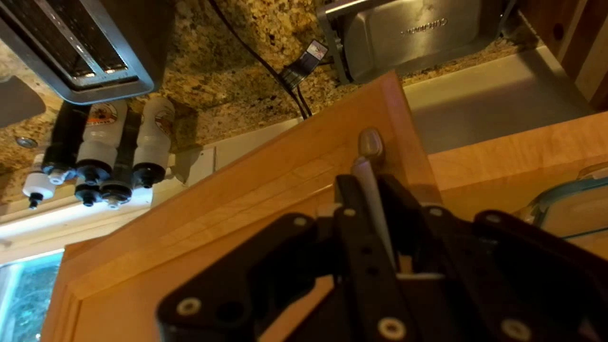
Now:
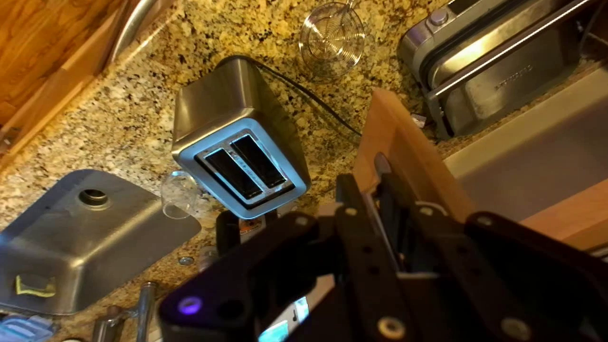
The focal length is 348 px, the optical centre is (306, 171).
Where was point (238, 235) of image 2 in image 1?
[83, 127]
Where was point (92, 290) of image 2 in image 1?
out of view
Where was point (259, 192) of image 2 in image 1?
[90, 72]
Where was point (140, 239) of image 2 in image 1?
out of view
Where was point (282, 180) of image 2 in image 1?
[122, 66]
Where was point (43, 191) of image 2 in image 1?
out of view
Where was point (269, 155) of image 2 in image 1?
[96, 22]
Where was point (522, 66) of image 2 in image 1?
[436, 17]
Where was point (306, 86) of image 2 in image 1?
out of view
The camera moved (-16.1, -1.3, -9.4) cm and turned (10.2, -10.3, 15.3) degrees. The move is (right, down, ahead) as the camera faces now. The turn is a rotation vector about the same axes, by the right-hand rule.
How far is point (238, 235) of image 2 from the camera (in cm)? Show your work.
Same point in image 1: (83, 127)
Lens distortion: small
With the camera's turn undone = (83, 127) rotated by (-10.2, 10.3, -15.3) degrees = (166, 237)
Parallax in x = 166 − 238 = -72 px
Pixels from centre = 166 − 306 = -140 px
Depth = (focal length × move right − pixels from centre × move ahead) ÷ parallax = (348 × (-16.1) − (-140) × (-9.4)) ÷ (-72) = (-5602.8 − 1316) ÷ (-72) = -6918.8 ÷ (-72) = 96.1 cm
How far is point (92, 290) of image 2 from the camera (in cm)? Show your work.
Same point in image 1: out of view, so can't triangulate
Depth by eye ≈ 132.2 cm
